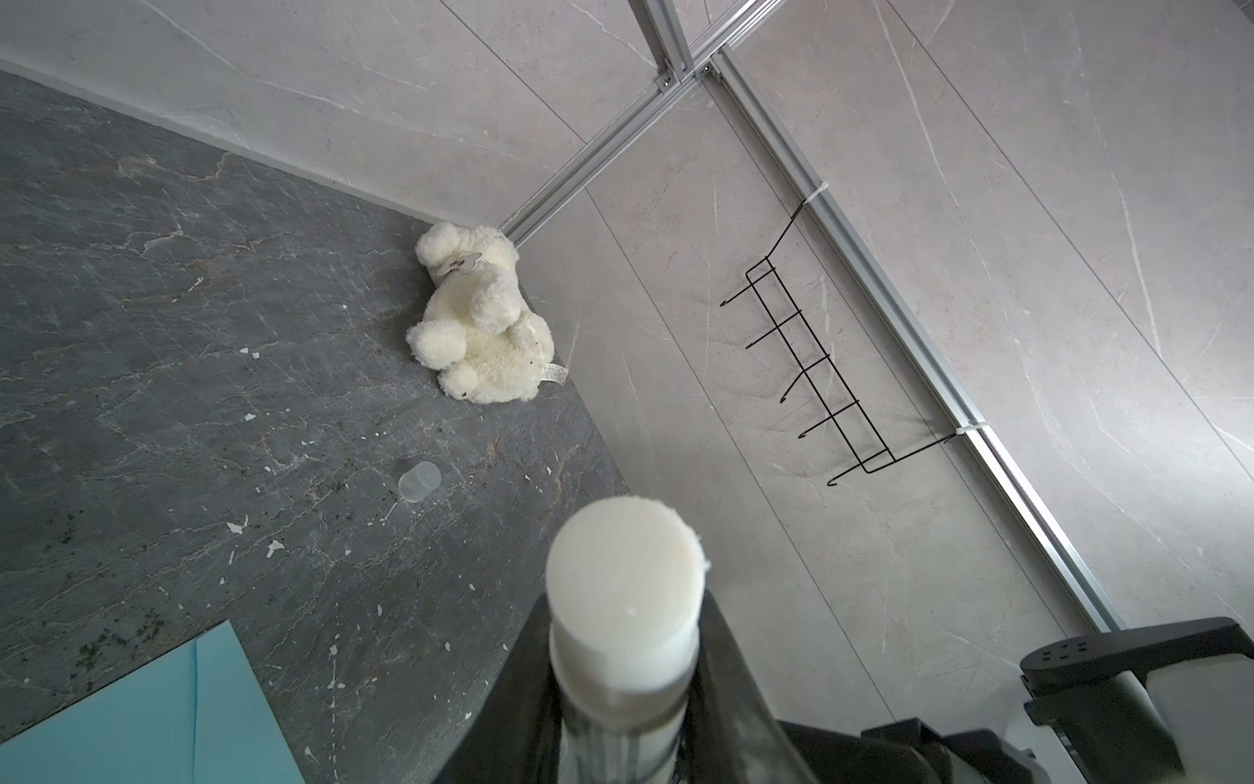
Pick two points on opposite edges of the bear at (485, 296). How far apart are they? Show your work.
Physical span ≈ 20.9 cm
Edges: (473, 402), (493, 228)
Span in pixels = √((493 - 473)² + (402 - 228)²) = 175 px
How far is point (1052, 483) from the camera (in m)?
0.579
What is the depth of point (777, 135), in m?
0.659
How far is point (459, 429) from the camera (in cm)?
47.6
